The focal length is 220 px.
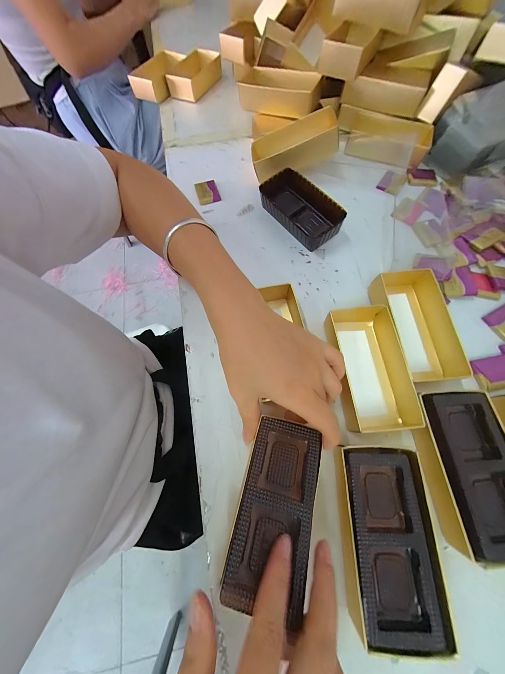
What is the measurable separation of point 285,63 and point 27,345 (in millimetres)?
522

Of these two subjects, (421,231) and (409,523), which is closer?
(409,523)

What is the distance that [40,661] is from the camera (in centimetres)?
65.8

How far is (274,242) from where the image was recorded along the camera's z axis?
29.7cm

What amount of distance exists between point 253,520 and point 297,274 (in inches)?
9.80

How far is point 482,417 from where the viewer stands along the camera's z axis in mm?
185

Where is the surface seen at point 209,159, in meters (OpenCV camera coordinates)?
(-0.070, -0.293, 0.367)

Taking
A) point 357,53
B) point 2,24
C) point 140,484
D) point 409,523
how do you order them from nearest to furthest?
point 409,523 → point 140,484 → point 357,53 → point 2,24

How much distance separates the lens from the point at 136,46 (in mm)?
608

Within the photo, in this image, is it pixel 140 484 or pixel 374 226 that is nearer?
pixel 140 484

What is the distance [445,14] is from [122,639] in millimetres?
1581

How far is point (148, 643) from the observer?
2.192ft

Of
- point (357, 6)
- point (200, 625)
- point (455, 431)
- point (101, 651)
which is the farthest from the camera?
point (101, 651)

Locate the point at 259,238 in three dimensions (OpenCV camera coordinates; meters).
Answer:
(0.010, -0.133, 0.301)

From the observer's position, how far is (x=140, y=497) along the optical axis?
0.895 feet

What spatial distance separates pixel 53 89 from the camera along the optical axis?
64.1cm

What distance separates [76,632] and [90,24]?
5.835 ft

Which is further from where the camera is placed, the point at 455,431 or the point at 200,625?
the point at 455,431

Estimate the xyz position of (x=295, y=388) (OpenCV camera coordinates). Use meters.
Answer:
(0.030, 0.035, 0.153)

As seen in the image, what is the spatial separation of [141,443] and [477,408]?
338mm

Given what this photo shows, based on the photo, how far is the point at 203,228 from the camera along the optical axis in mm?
203

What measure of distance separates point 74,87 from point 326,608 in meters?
1.12

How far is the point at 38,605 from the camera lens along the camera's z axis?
14.5 centimetres
